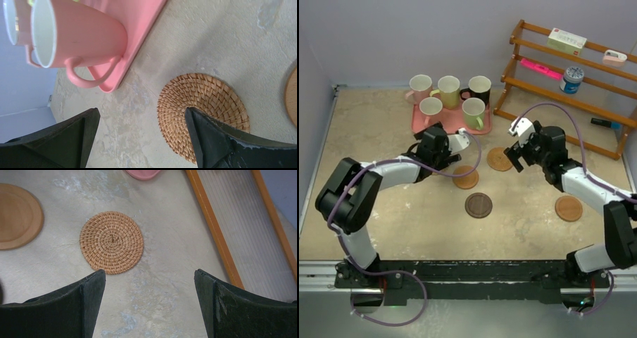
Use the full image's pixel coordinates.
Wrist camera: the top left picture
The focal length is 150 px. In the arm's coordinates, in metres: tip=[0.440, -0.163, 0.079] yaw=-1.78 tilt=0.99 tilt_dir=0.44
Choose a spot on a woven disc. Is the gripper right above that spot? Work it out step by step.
Woven disc: pixel (199, 101)
Going straight down, the gripper lands at: (172, 102)
Offset right in the picture ≈ 0.034 m
Offset up in the picture ≈ 0.007 m
Picture right, in the arm's axes = (cos(yaw), sin(yaw)) = (cos(-1.78), sin(-1.78)) = (-0.208, -0.978)
Picture up, in the arm's axes = (-sin(yaw), cos(yaw)) = (0.978, -0.208)
Move = offset right × picture right + offset up × picture up = 0.034 × (-0.208, -0.978) + 0.007 × (0.978, -0.208) = (0.000, -0.035) m
Goal = tip + move = (0.440, -0.163) + (0.000, -0.035) = (0.440, -0.198) m
Distance to move = √(0.000² + (-0.035)²) = 0.035 m
Lined up (within 0.02 m)? 0.035 ≥ 0.02, so no
